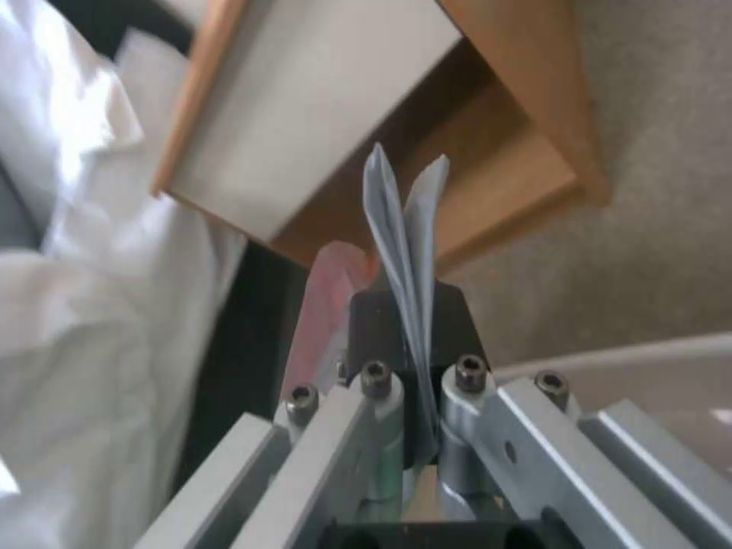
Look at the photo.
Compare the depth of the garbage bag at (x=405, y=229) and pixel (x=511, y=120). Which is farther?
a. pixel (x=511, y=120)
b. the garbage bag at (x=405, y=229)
a

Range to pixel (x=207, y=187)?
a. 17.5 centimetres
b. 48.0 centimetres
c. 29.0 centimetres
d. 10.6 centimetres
b

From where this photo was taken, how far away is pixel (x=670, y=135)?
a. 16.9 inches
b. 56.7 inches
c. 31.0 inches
a

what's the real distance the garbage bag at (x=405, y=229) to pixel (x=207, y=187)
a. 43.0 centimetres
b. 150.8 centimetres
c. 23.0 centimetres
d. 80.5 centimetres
a

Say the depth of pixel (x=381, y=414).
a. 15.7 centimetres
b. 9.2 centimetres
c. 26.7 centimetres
b

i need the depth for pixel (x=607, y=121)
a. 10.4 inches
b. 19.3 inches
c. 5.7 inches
b

